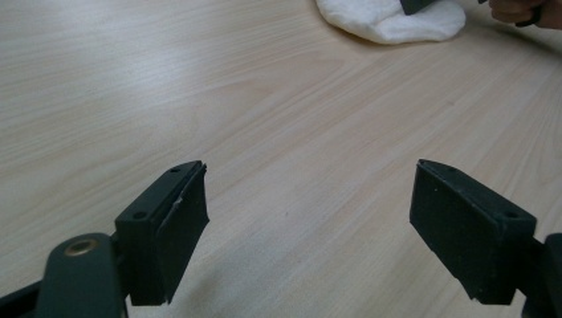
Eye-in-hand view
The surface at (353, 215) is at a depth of 15.7 centimeters.
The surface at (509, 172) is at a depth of 19.3 centimeters.
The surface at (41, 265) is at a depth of 12.0 centimeters.
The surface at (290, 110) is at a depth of 19.9 centimeters.
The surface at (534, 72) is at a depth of 28.7 centimeters.
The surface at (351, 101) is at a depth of 21.5 centimeters.
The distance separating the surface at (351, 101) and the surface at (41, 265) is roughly 20.1 centimeters.
